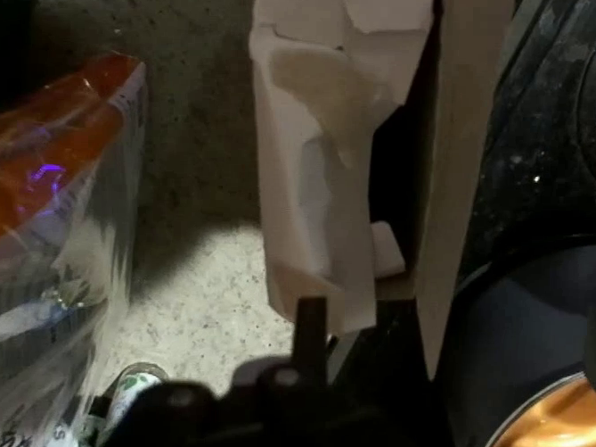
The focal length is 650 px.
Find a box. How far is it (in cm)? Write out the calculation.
Position in the image: (379, 21)
Edges: (257, 125), (478, 169)
Size in pixels = sqrt((478 - 257)^2 + (169 - 125)^2) = 225 px
Physical size ≈ 7.5 cm
Depth = focal length * physical size / size in pixels = 650 * 7.5 / 225 = 21.7 cm
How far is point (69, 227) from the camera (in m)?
0.343
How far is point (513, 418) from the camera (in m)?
0.402
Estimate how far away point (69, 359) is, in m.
0.401
